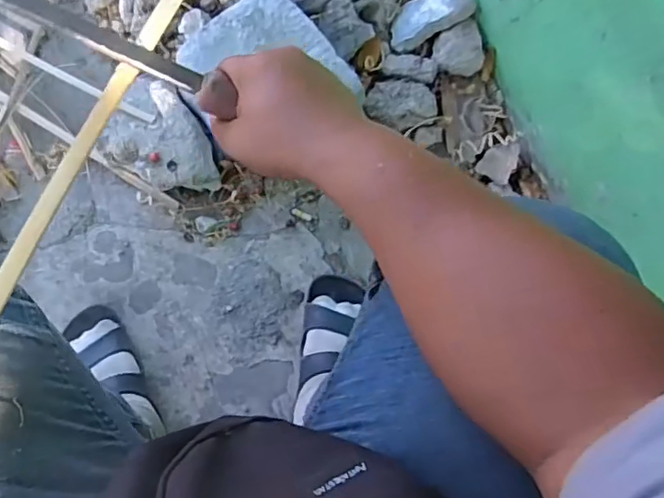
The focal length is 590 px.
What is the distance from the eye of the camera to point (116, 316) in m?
0.748

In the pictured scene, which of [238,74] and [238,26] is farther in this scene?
[238,26]

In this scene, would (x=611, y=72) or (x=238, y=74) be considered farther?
(x=611, y=72)

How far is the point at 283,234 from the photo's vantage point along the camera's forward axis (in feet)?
2.725

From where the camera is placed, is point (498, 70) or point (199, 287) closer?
point (199, 287)

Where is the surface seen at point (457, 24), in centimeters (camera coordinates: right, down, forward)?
(15.7, -30.6, 86.0)

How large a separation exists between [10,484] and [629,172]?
710 mm

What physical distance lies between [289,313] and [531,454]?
1.616ft

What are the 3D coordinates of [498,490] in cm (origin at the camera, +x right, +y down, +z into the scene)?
(9.1, 14.3, 37.9)

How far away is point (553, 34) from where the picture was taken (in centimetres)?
76.7

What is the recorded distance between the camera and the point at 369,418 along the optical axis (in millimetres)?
413

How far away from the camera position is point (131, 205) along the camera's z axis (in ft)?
2.649

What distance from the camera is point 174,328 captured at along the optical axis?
2.517ft

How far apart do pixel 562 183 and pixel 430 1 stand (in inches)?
12.02

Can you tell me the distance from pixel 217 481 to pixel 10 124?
71.1 cm

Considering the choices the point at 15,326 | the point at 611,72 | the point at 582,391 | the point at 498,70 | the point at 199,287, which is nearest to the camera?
the point at 582,391

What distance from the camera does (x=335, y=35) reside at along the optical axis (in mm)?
860

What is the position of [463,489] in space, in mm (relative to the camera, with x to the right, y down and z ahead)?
(74, 147, 388)

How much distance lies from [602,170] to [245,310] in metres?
0.466

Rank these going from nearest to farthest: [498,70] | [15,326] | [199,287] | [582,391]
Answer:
[582,391]
[15,326]
[199,287]
[498,70]

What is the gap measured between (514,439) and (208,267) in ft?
1.768

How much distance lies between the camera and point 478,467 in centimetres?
38.4

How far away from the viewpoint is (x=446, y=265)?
340 millimetres
